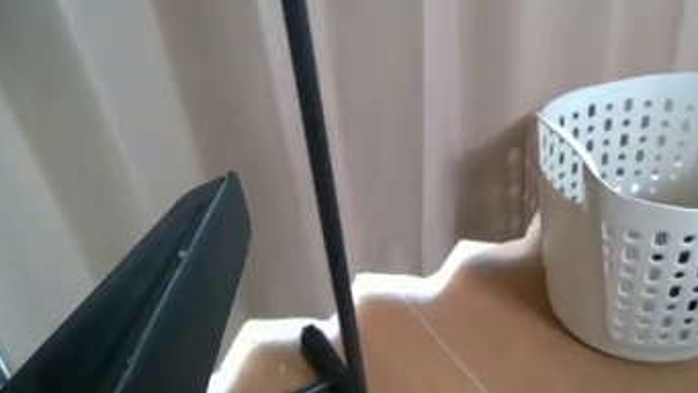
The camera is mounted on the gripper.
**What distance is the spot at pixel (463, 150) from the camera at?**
It's roughly 43.3 inches from the lens.

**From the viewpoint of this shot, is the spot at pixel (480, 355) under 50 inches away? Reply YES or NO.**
YES.

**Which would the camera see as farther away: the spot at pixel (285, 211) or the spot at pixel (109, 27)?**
That would be the spot at pixel (285, 211).

